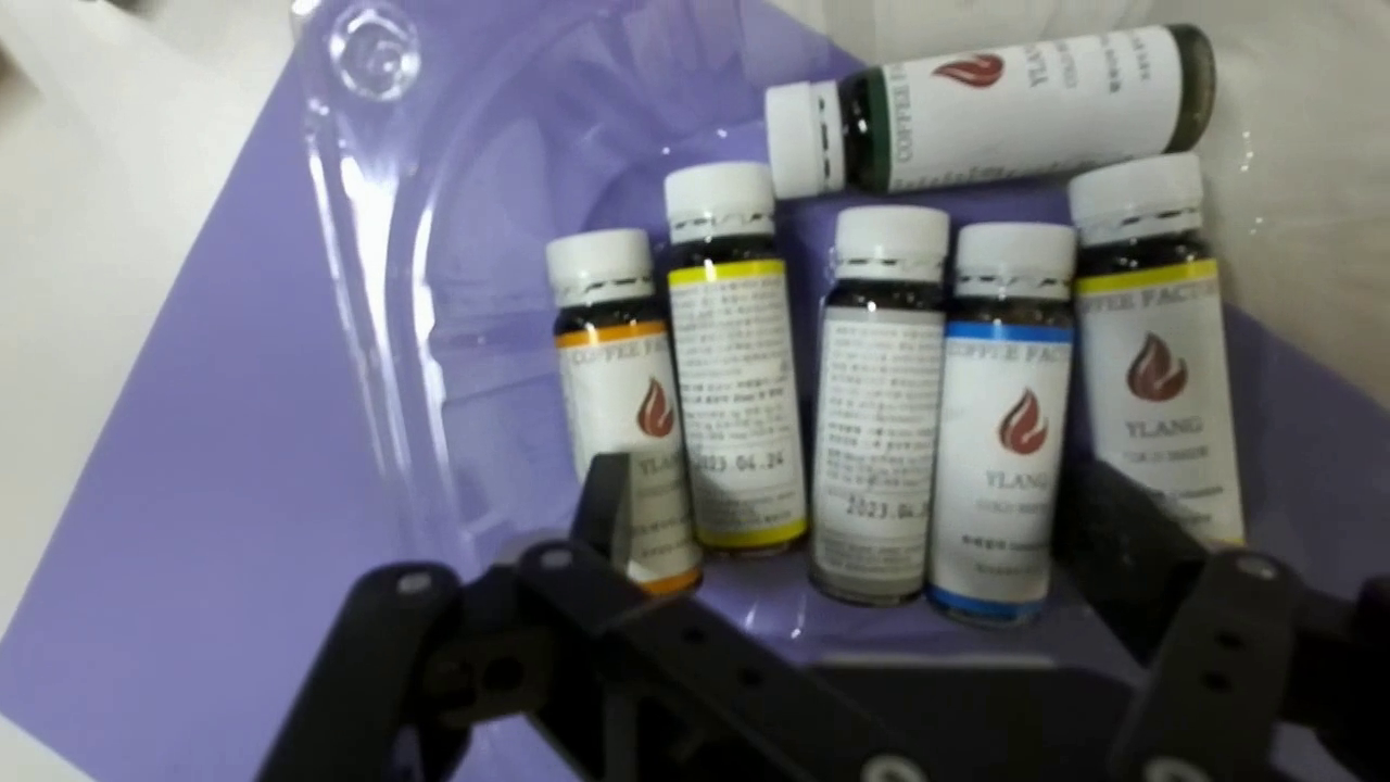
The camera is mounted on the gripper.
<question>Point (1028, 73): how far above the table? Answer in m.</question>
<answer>about 0.024 metres</answer>
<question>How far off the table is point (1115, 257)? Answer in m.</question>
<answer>about 0.025 metres</answer>
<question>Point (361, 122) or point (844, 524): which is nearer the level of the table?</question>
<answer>point (361, 122)</answer>
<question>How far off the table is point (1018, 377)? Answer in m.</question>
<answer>about 0.026 metres</answer>
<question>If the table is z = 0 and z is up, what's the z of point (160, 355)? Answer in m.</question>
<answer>about 0.000 metres</answer>
